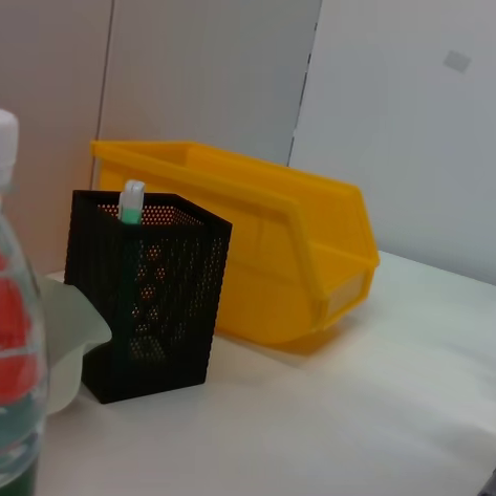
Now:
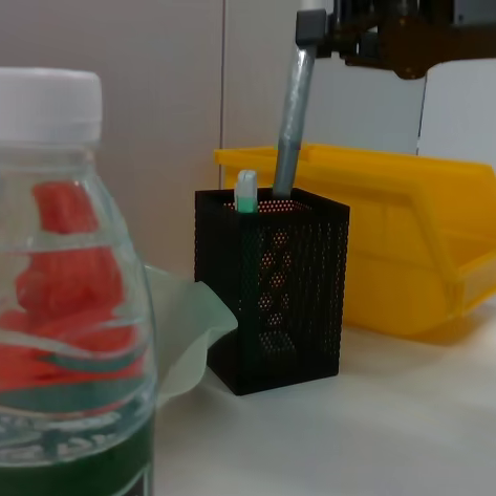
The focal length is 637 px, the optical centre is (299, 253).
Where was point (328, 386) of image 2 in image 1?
[195, 394]
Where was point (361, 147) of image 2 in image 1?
[237, 147]
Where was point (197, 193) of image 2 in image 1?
[75, 192]
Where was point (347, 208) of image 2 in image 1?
[229, 225]
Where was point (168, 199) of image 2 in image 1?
[35, 186]
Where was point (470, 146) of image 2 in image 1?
[339, 156]
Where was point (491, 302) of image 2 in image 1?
[349, 314]
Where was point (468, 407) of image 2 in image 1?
[323, 419]
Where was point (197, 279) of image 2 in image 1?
[68, 281]
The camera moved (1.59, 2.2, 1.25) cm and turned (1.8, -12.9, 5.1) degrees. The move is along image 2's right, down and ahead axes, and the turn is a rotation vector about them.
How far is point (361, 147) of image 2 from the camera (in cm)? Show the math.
Same point in image 1: (237, 147)
Lens distortion: small
Without the rotation = (237, 147) rotated by (-1.8, 12.9, -5.1) degrees = (373, 167)
Shift in y = 167 - 147 = 20 px
Pixels from centre = 167 - 253 = -86 px
Depth = (focal length * move down - pixels from centre * move ahead) / shift = (637 * 2.2 - (-86) * 1.25) / 20 = (1401.4 - (-107.5)) / 20 = 1508.9 / 20 = 75.4 cm
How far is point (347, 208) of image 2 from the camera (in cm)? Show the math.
Same point in image 1: (229, 225)
Lens distortion: small
Without the rotation = (229, 225) rotated by (-1.8, 12.9, -5.1) degrees = (372, 245)
Shift in y = 245 - 208 = 37 px
Pixels from centre = 245 - 253 = -8 px
Depth = (focal length * move down - pixels from centre * move ahead) / shift = (637 * 2.2 - (-8) * 1.25) / 37 = (1401.4 - (-10)) / 37 = 1411.4 / 37 = 38.1 cm
